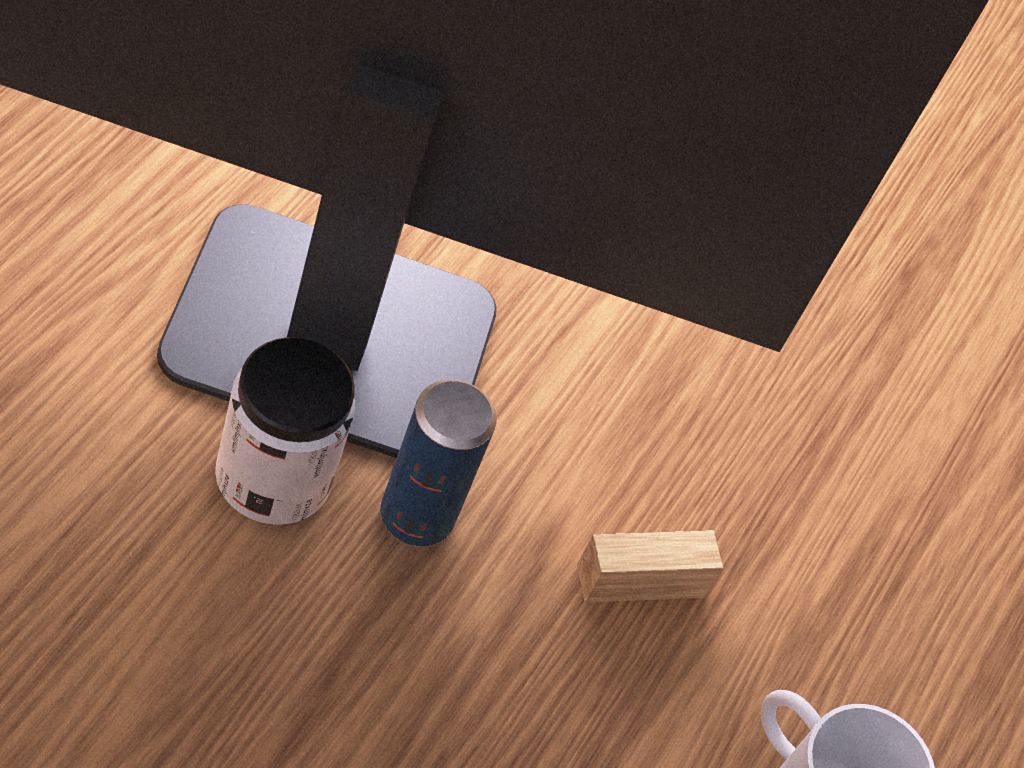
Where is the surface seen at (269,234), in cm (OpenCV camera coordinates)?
(-17.9, -11.0, 148.2)

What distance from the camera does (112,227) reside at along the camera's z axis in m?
1.46

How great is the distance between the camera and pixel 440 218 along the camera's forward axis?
4.343 ft

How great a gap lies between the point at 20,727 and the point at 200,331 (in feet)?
1.05

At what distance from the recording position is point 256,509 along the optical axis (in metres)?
1.34

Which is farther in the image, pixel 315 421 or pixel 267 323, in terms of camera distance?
pixel 267 323

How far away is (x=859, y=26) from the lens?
111.7cm

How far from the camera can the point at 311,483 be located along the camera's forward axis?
1.32 m

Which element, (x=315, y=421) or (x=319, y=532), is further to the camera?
(x=319, y=532)

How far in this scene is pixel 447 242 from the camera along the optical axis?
1.53 meters

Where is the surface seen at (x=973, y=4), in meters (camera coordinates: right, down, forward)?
(0.250, -0.206, 1.087)

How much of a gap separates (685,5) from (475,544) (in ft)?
1.41

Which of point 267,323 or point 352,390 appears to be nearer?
point 352,390

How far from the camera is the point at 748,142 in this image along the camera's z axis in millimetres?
1206

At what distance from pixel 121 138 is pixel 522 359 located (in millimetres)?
346

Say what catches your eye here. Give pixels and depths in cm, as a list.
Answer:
- mug (845, 736): 132.1 cm
- block (649, 566): 135.6 cm

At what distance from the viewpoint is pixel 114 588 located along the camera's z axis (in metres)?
1.30

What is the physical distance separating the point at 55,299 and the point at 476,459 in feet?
1.12
